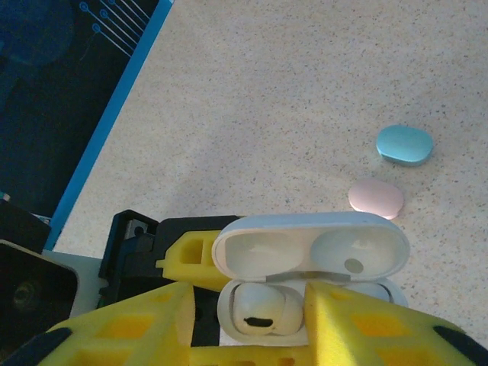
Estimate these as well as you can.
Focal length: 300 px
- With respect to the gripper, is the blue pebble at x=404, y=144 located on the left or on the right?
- Right
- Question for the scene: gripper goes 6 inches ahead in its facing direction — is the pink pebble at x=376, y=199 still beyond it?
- Yep
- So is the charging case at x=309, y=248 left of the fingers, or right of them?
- Right
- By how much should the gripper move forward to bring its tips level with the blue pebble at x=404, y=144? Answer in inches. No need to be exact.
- About 10 inches
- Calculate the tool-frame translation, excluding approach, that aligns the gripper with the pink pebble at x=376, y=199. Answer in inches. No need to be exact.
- Right by 6 inches, down by 4 inches
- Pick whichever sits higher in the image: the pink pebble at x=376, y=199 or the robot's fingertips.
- The pink pebble at x=376, y=199
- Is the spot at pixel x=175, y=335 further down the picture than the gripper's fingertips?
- Yep
